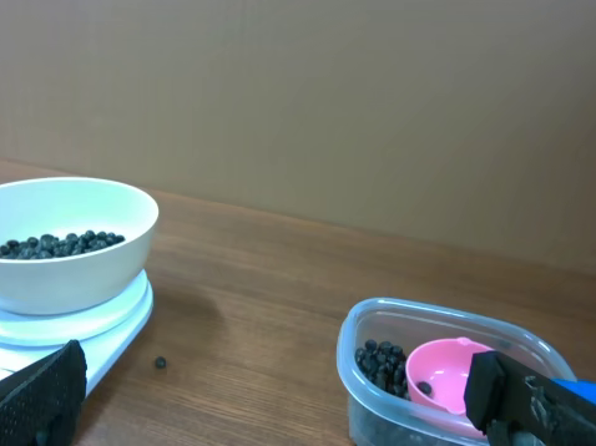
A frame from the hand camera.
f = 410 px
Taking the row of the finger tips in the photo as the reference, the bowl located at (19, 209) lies above it.
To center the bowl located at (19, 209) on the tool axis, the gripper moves 26 centimeters left and 8 centimeters down.
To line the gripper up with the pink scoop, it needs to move 11 centimeters right.
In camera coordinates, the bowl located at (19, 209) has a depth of 39 centimeters.
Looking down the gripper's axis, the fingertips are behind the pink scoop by 16 centimeters.
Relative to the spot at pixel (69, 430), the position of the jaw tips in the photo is higher.
